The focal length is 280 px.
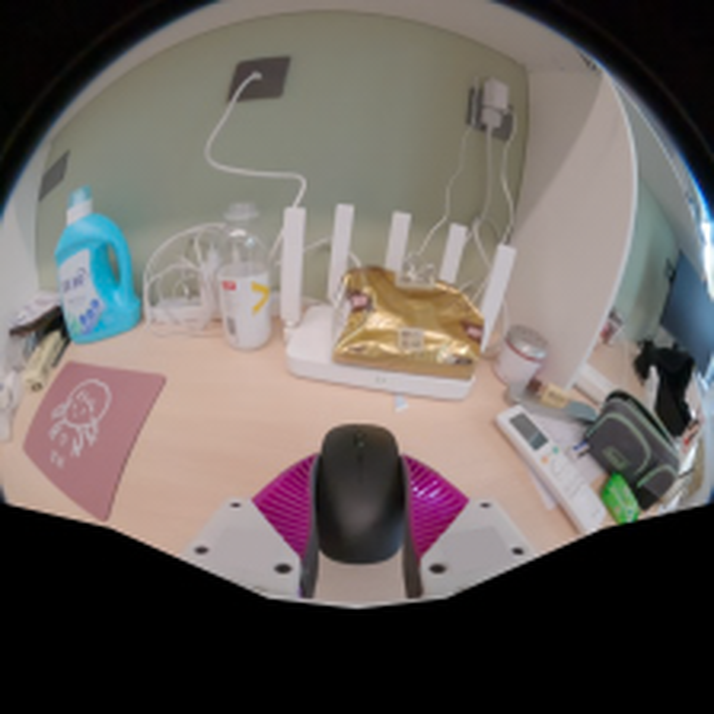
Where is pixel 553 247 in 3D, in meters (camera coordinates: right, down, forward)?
(0.299, -0.167, 0.323)

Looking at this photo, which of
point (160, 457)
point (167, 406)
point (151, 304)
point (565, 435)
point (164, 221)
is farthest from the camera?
point (151, 304)

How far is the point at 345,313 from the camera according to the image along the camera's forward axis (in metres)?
0.286

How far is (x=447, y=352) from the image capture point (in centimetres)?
28.3

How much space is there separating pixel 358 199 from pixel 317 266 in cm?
12.6

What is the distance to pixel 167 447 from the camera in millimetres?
215

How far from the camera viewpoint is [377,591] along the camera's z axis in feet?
0.479

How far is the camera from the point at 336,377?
31.1 cm

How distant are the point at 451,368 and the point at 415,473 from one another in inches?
7.33

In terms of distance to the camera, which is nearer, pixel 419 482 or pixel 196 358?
pixel 419 482

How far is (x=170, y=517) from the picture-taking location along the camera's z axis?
0.526 feet

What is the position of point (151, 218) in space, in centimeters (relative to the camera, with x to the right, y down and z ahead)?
(-35.5, -23.7, 33.1)

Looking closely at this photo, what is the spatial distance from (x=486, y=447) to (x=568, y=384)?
177mm

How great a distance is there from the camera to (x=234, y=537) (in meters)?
0.071

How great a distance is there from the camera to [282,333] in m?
0.395

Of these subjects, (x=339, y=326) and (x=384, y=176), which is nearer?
(x=339, y=326)

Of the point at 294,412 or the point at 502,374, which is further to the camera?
the point at 502,374

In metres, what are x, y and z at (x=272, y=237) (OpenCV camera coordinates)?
(-0.133, -0.186, 0.397)

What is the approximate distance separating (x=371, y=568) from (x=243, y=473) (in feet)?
0.440

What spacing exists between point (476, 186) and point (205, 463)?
533 mm

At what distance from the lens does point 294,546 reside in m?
0.072

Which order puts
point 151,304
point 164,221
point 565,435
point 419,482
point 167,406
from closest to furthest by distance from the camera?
point 419,482
point 167,406
point 565,435
point 164,221
point 151,304

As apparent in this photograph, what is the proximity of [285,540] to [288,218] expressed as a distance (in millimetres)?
290
